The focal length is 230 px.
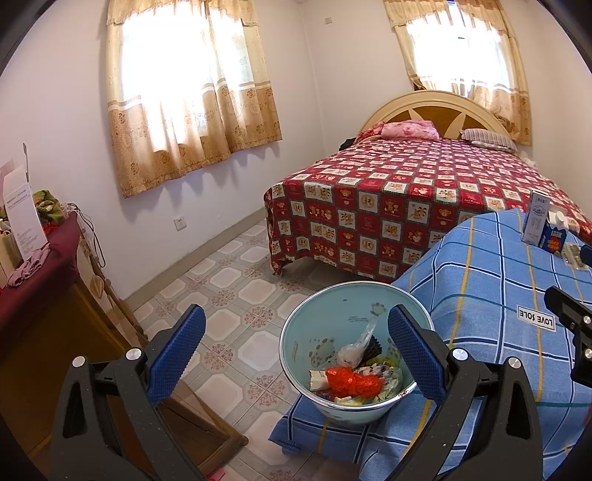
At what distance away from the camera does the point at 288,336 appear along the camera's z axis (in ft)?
1.046

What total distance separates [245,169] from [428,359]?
79.68 inches

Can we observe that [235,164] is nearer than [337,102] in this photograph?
Yes

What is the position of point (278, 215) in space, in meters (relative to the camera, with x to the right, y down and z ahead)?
(-0.090, -0.139, 1.143)

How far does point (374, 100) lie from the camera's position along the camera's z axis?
2.206 meters

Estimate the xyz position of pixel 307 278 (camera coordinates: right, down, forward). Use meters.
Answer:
(0.064, 0.202, 1.328)

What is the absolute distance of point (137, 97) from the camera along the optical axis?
92.3cm

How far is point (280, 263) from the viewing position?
133.4cm

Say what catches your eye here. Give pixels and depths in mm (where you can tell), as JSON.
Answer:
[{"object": "crumpled orange-red bag", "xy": [353, 383], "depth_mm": 290}, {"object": "clear plastic bag", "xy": [357, 346]}, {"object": "blue checked cloth", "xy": [492, 289]}]

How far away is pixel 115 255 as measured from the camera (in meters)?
1.130

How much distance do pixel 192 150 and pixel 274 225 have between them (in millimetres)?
838

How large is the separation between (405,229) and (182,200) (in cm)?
143.2

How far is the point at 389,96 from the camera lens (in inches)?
81.69

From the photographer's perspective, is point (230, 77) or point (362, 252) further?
point (230, 77)

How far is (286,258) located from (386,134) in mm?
1613

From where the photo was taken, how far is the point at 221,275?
149.2cm

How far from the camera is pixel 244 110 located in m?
1.671
